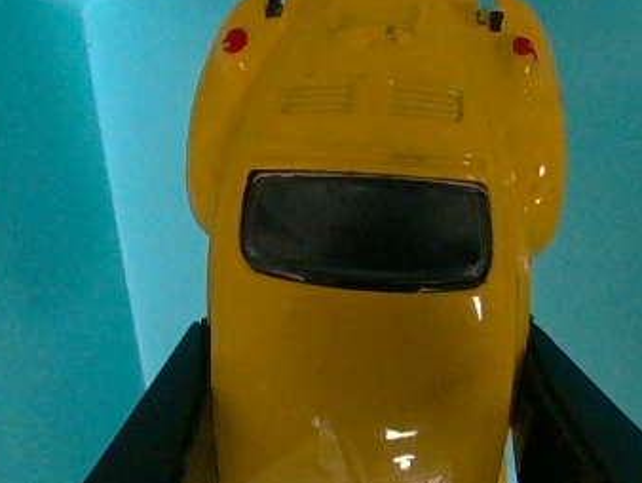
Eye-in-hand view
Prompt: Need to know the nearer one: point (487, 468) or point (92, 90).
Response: point (487, 468)

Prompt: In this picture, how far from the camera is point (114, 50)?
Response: 0.258 m

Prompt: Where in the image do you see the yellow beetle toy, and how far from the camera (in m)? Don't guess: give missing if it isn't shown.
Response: (367, 278), 0.078 m

